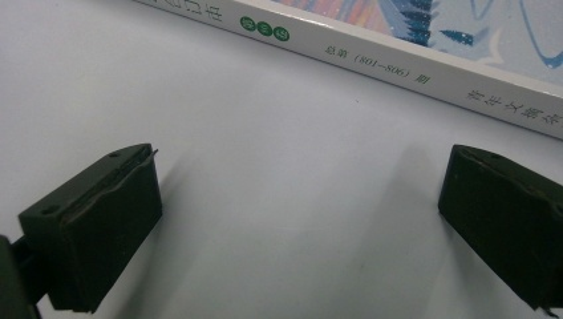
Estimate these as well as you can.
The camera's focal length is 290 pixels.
1. At what distance from the camera does the magazine @ (425, 71) appear? A rough figure will do. Spell it out.
One hundred two millimetres
2. Find the distance between pixel (31, 297) and the camera. A rough figure will do. Spell it out.
Fifty millimetres
3. From this vantage point, how far off is pixel (214, 68)? A rough figure will do. Spell it out.
One hundred sixteen millimetres
4. How much farther than pixel (134, 277) is pixel (177, 95) from the camera? A rough figure will do. Spell it out.
Twenty-four millimetres
5. From this vantage point, how far off is pixel (495, 230)? A rough figure will do. Spell it out.
Sixty-eight millimetres
6. I want to know how far the magazine @ (425, 71) is from pixel (495, 230). A rough figure will do. Spell it out.
Fifty-nine millimetres
7. Depth to pixel (41, 180), please. A rough figure will do. Spell it out.
Ninety-eight millimetres
8. For the log: distance between pixel (177, 95) and pixel (31, 297)? A rough figure will do. Spell it out.
Seventy-eight millimetres
